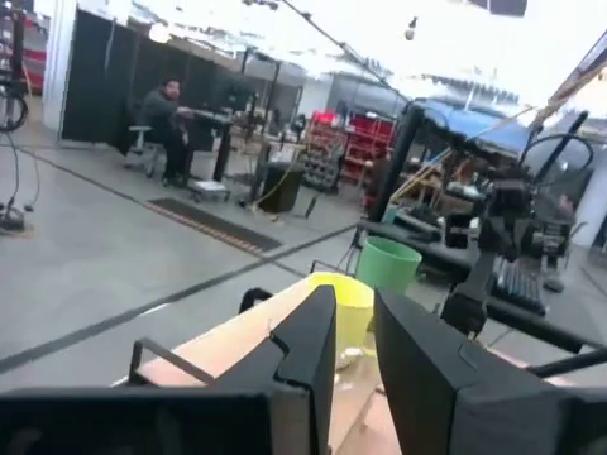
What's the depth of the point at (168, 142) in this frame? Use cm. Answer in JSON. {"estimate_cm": 452.1}
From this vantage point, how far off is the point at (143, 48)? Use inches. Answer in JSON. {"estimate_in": 174.2}
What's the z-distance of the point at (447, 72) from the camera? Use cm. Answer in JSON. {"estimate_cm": 362.4}
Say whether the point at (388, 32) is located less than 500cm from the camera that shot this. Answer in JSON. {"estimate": true}
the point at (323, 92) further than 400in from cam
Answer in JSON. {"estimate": false}
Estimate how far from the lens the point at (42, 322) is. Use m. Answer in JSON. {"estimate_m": 1.821}
